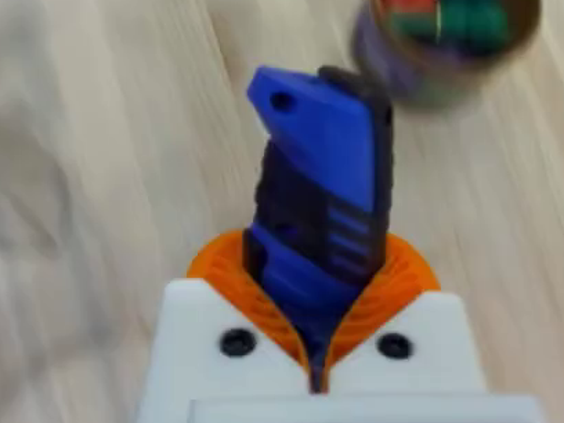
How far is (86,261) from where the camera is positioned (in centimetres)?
40.8

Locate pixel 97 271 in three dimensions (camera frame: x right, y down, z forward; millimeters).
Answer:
(-146, 48, 407)

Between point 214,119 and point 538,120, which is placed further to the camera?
point 538,120

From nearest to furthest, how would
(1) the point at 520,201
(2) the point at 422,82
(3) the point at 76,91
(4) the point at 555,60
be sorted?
1. (2) the point at 422,82
2. (3) the point at 76,91
3. (1) the point at 520,201
4. (4) the point at 555,60

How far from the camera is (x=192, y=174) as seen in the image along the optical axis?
43.3 cm

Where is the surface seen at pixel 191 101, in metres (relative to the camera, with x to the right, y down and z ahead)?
(-0.079, -0.097, 0.447)

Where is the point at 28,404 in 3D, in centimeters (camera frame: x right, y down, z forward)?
(-18.7, 14.3, 38.2)

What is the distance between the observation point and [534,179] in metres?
0.480

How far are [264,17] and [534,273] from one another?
34.9 cm

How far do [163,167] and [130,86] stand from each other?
7.9 centimetres

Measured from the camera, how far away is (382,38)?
38.7 centimetres

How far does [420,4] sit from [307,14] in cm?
11.5

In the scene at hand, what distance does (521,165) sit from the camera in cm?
48.1

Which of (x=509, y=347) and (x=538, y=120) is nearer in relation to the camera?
(x=509, y=347)

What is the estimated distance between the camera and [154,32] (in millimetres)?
457

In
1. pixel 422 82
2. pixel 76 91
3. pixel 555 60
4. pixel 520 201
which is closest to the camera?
pixel 422 82

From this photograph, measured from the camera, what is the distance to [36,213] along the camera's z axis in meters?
0.410

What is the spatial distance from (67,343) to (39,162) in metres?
0.147

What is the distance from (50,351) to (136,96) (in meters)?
0.218

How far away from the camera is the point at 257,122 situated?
1.482ft

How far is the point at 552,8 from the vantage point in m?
0.524

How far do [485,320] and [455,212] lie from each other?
10.1cm

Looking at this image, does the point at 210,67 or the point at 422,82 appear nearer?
the point at 422,82
